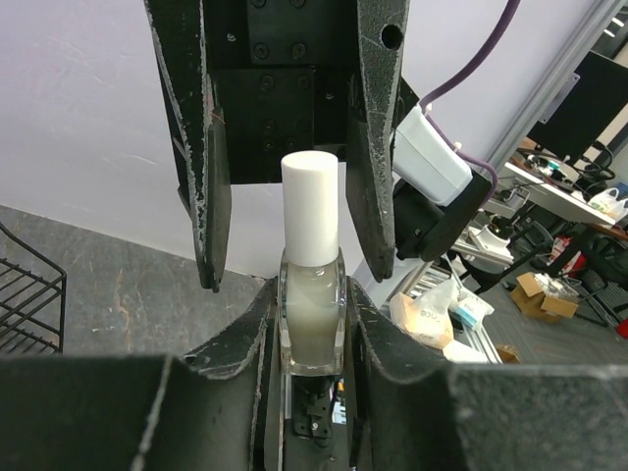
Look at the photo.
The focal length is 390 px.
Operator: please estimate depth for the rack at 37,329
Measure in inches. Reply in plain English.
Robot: Seen from the camera, the rack at 37,329 lies at a depth of 22.7 inches.
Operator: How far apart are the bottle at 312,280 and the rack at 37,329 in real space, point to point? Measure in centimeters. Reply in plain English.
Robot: A string stretched from the bottle at 312,280 to the rack at 37,329 would measure 64.2 centimeters.
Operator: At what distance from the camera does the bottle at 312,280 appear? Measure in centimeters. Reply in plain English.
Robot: The bottle at 312,280 lies at roughly 11.3 centimeters from the camera.
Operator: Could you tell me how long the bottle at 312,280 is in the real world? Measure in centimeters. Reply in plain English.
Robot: The longest visible dimension of the bottle at 312,280 is 6.8 centimeters.
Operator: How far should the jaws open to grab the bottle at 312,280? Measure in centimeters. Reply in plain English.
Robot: A grasp on the bottle at 312,280 requires a jaw opening of about 1.9 centimeters.
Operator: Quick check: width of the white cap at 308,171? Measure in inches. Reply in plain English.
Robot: The estimated width of the white cap at 308,171 is 0.6 inches.
